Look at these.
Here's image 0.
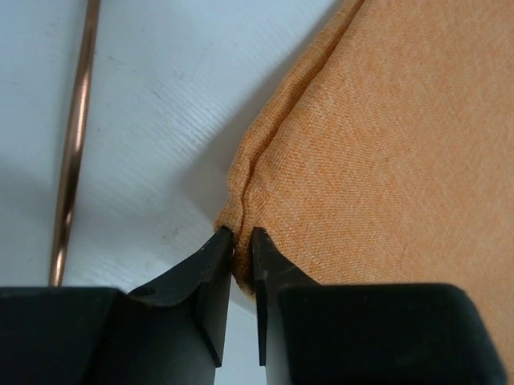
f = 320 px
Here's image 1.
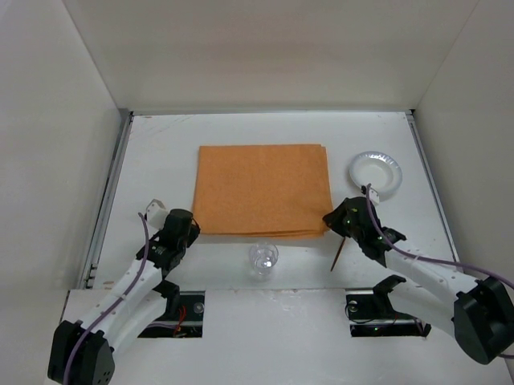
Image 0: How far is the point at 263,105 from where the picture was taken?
Its depth is about 7.2 inches.
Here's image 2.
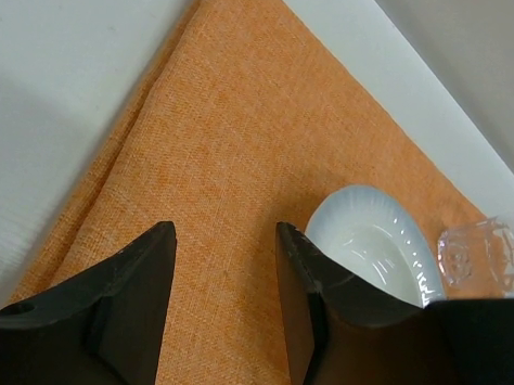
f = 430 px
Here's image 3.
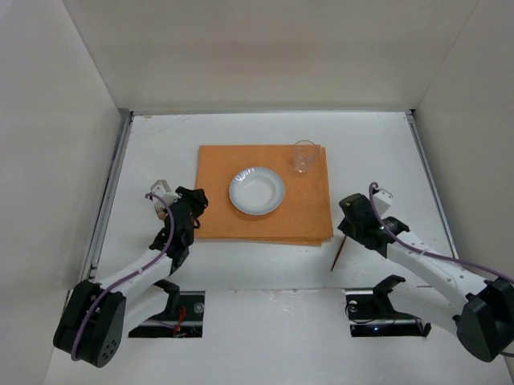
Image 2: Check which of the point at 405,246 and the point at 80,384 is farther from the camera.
The point at 405,246, it's more distant.
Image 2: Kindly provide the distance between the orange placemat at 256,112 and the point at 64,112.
Close to 5.2 inches.
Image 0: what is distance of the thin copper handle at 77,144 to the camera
Maybe 5.5 inches.
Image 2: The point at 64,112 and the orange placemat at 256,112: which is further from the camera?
The orange placemat at 256,112 is further.
